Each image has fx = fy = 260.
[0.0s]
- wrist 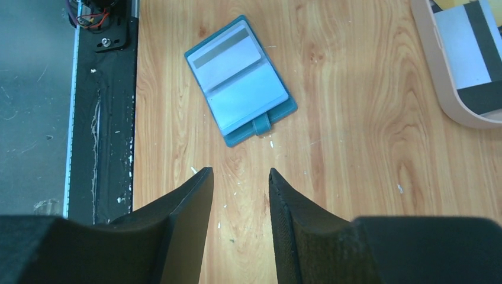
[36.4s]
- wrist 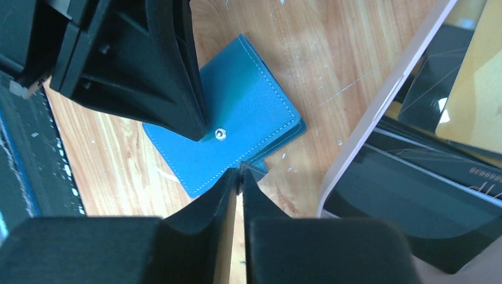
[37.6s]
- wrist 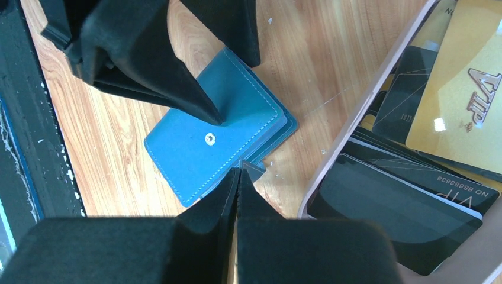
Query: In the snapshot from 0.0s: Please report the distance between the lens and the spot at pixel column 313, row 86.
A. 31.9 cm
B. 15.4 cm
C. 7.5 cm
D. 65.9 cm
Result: A
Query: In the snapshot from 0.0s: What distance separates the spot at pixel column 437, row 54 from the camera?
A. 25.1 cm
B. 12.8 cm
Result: A
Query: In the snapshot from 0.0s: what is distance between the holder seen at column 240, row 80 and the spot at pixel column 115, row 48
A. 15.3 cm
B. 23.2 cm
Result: B
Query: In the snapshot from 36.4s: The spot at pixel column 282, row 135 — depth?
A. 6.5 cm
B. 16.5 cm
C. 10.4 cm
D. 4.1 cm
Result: B
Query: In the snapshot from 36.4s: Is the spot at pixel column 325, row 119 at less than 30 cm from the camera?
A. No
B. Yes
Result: B
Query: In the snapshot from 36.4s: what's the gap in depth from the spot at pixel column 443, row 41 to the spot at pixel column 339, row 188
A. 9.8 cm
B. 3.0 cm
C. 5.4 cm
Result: B
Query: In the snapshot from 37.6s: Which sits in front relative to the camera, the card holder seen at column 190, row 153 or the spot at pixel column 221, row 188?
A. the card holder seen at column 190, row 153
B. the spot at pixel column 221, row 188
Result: B
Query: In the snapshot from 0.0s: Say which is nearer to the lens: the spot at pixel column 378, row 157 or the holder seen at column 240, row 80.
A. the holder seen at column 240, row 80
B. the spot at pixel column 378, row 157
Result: B
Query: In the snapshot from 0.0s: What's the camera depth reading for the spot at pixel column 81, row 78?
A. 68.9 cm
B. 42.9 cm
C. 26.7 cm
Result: B
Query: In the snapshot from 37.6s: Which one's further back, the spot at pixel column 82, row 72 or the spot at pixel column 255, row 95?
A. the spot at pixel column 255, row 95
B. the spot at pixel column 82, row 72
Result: A
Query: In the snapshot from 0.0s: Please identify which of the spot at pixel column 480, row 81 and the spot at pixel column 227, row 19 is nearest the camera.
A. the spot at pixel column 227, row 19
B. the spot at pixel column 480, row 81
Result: B
